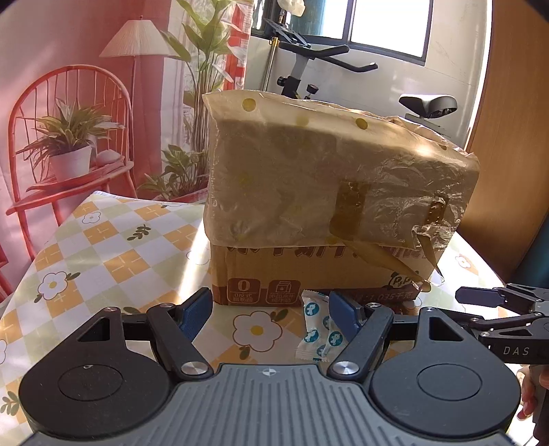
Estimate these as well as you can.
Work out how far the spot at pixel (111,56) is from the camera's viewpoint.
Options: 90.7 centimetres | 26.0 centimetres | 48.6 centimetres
48.6 centimetres
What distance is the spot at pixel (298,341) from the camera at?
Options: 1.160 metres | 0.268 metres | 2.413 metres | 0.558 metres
0.268 metres
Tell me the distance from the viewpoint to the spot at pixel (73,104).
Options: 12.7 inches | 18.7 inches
18.7 inches
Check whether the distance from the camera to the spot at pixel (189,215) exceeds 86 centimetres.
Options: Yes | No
No
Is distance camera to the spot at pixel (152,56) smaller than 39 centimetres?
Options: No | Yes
No
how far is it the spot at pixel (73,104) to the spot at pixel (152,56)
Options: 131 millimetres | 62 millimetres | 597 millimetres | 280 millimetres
280 millimetres
